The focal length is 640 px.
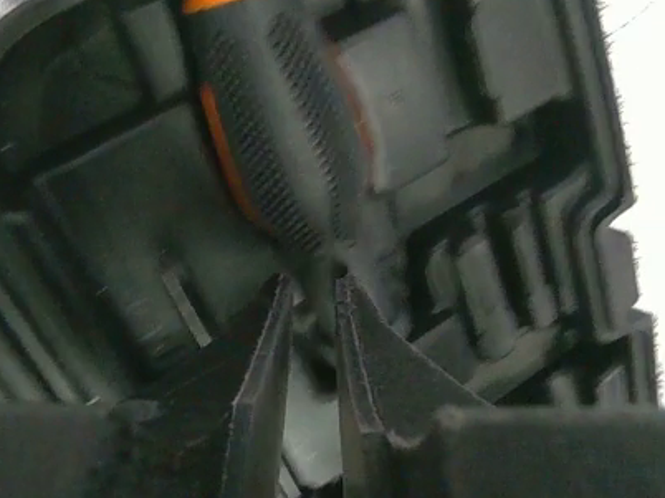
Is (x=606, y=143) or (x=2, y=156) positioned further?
(x=606, y=143)

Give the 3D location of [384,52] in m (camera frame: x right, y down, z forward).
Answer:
(0.011, -0.044, 0.140)

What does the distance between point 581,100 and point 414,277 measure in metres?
0.064

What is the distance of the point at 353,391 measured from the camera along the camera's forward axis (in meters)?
0.085

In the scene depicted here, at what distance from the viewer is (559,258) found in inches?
7.13

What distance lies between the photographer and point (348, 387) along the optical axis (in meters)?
0.088

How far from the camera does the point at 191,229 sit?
14.1 centimetres

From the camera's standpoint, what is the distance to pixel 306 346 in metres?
0.162

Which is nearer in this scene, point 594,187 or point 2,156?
point 2,156

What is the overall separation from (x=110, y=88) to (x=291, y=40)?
0.038 meters

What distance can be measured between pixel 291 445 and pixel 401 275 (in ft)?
0.177

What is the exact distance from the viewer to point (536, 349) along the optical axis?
200mm

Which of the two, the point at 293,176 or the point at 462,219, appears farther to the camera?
the point at 462,219

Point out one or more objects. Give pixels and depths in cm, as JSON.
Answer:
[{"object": "black-and-orange screwdriver", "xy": [272, 118], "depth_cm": 12.9}]

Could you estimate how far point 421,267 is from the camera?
0.169 m

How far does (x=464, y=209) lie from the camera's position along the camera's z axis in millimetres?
172

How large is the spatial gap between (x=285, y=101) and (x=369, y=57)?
0.024 metres

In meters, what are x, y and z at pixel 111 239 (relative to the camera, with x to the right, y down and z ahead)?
(-0.046, -0.002, 0.133)
